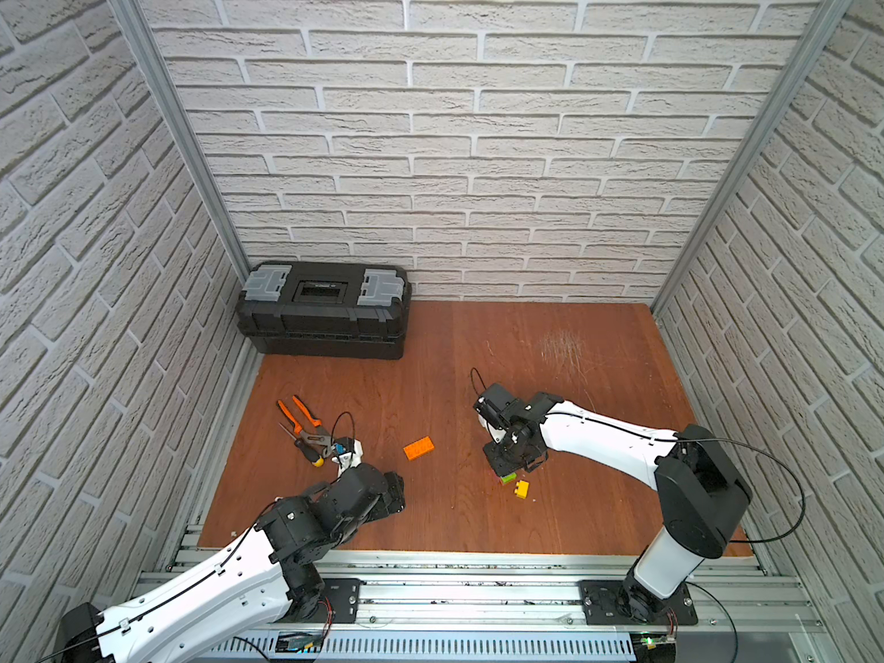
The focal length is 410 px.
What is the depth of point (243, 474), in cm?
91.3
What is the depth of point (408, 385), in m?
1.061
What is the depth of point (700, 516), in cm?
45.4
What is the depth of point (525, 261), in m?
1.150
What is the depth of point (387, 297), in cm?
100.2
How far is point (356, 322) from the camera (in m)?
0.983
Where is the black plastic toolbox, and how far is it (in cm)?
(327, 309), 98.4 cm
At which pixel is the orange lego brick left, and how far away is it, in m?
(424, 445), 0.943 m
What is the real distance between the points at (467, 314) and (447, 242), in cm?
22.8
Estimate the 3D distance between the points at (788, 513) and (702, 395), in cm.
32.8
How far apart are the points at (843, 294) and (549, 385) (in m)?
0.569
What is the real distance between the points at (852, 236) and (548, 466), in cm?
66.6
